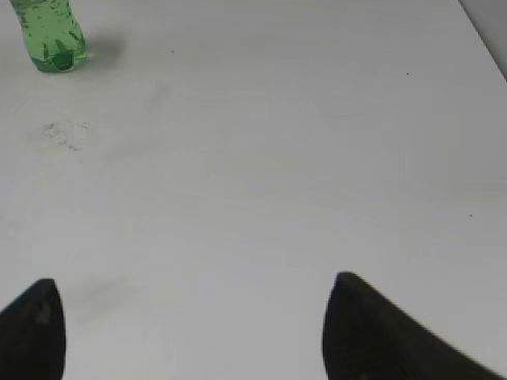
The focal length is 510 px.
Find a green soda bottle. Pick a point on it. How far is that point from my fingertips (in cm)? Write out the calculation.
Where the fingertips would meet: pixel (196, 318), depth ≈ 12.1 cm
Green soda bottle: pixel (54, 38), depth ≈ 51.0 cm
Ahead = object depth - fingertip depth = 51.0 - 12.1 = 38.9 cm
Right of the fingertips ≈ -14.4 cm
Down from the fingertips ≈ -19.7 cm
Distance = √(ahead² + right² + down²) = √(38.9² + (-14.4)² + (-19.7)²) = 45.9 cm
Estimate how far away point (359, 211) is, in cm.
41.2
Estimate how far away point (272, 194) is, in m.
0.428
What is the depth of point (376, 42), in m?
0.534
